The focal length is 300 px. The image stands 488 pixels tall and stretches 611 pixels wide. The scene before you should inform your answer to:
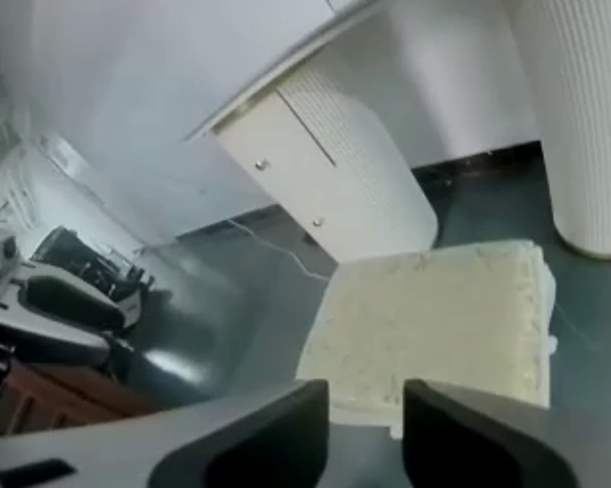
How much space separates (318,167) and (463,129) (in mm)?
593

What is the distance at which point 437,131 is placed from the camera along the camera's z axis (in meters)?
0.954

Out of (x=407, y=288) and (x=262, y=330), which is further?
(x=262, y=330)

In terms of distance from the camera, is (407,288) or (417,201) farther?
(417,201)

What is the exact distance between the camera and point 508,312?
30.9 cm

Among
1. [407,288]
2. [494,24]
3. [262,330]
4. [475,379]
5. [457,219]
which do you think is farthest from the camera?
[262,330]

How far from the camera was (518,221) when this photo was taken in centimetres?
74.2

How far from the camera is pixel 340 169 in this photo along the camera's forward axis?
2.318ft

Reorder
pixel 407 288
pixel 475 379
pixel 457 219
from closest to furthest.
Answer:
pixel 475 379 → pixel 407 288 → pixel 457 219

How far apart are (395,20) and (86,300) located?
956 mm

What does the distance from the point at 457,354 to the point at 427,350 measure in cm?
4.0

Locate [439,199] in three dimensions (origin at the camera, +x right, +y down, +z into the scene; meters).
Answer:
(0.484, -0.163, 1.007)

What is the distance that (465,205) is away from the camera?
0.913m

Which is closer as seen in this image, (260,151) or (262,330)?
(260,151)

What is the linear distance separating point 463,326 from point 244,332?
1.108m

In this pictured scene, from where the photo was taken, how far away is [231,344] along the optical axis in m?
1.332

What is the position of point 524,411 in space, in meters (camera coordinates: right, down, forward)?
(0.064, 0.052, 0.069)

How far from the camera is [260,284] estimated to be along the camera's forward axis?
141.5cm

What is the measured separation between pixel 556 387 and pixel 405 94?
947mm

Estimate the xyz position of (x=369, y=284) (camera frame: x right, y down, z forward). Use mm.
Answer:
(105, 68, 480)

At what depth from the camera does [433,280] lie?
1.335 feet

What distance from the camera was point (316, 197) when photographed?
76.3cm

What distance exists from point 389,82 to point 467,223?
53.4 centimetres
